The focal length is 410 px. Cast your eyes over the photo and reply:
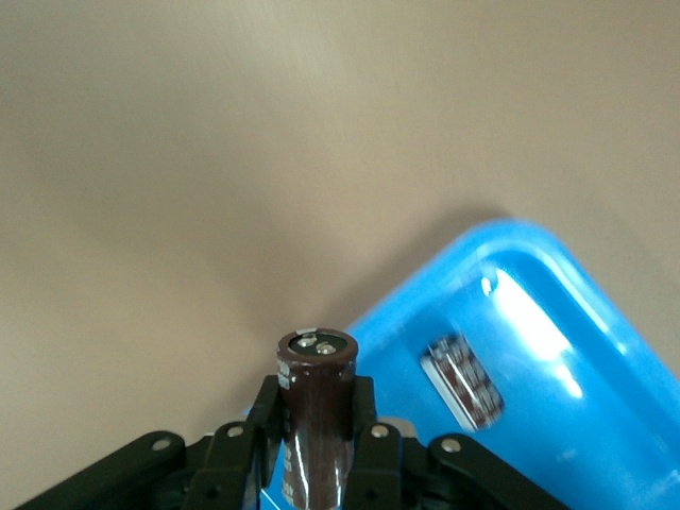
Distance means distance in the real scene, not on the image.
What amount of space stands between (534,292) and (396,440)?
0.526 feet

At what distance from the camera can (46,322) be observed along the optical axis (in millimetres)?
278

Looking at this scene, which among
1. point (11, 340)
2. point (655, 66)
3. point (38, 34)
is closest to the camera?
point (655, 66)

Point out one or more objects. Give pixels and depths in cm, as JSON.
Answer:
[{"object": "brown cylindrical capacitor", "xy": [316, 397], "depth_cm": 14.0}]

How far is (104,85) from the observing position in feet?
0.838

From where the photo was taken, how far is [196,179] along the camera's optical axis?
256 mm

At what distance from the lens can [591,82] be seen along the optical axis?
22.8 centimetres

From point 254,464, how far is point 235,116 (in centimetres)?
20.5

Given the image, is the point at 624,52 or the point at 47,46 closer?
the point at 624,52

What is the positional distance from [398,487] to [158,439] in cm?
6.6

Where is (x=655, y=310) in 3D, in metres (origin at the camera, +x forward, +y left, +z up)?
(0.238, -0.182, -0.030)

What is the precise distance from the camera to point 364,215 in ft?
0.815

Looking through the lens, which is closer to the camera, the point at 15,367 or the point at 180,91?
the point at 180,91

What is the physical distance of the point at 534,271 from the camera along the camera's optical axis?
8.87 inches

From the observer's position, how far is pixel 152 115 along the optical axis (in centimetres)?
25.5

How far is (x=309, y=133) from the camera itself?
24.6cm

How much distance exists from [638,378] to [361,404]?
0.167 m

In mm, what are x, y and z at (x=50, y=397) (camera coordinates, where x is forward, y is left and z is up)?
(284, 204, -96)
